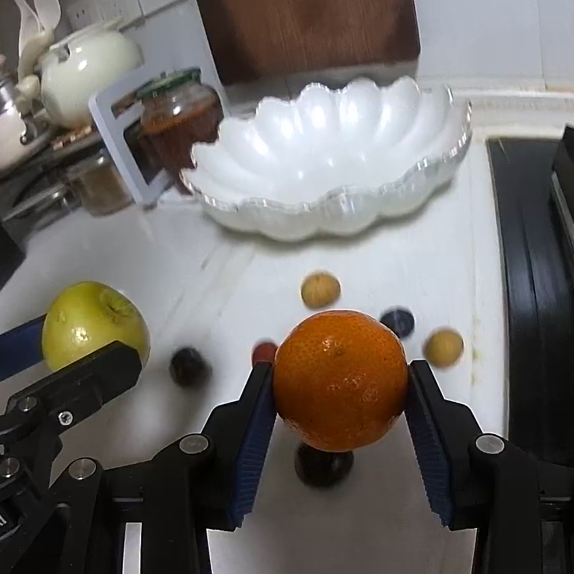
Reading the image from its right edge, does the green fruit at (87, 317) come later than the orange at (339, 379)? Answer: Yes.
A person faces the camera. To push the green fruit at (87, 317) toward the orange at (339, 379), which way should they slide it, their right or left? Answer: Left.
